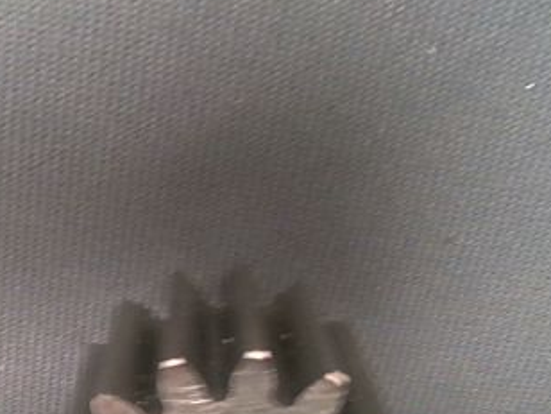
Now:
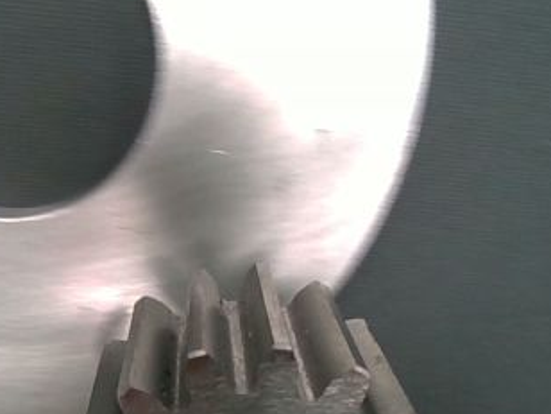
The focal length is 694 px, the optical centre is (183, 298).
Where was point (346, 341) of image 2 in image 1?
on the gripper
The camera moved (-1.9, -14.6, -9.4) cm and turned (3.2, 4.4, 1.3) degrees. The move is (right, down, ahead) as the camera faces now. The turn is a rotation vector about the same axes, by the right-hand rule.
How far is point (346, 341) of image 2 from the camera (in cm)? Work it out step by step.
Same point in image 1: it moves with the camera, so can't triangulate
Depth ~ 7.7 cm
